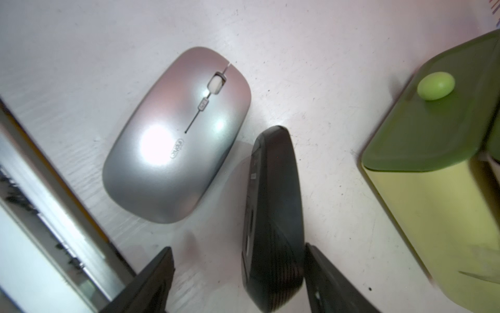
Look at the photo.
<question>To keep the black mouse at (273, 216) from colliding with the silver mouse at (178, 136), which sideways direction in the image should it not be moved, left or right?</question>
<answer>left</answer>
<question>Picture a shutter sliding up over the image from the bottom. Which gets covered first: the black mouse at (273, 216) or the silver mouse at (178, 136)?</question>
<answer>the black mouse</answer>
<question>To crop the silver mouse at (178, 136) out of this picture while leaving the black mouse at (273, 216) in, which edge, left or right, should the crop come from?</question>
<answer>left</answer>
